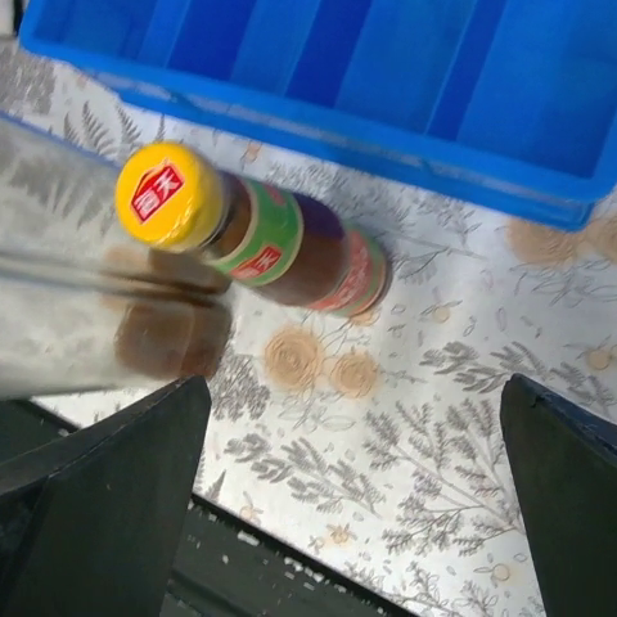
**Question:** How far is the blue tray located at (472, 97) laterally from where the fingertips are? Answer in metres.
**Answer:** I'd say 0.070 m right.

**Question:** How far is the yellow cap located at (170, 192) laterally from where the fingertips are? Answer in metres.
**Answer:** I'd say 0.054 m left.

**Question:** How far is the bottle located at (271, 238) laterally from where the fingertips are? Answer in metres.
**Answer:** I'd say 0.030 m left.

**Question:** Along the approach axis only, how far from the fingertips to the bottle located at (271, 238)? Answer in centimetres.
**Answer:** Estimated 7.1 cm.

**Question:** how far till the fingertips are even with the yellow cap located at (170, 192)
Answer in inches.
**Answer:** 2.0 in.

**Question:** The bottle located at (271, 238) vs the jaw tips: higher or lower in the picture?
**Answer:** In the picture, the bottle located at (271, 238) appears higher than the jaw tips.

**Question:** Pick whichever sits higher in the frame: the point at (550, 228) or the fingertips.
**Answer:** In the frame, the point at (550, 228) appears higher than the fingertips.

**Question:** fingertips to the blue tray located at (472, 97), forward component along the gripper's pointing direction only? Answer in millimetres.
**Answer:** Looks like 226 mm.

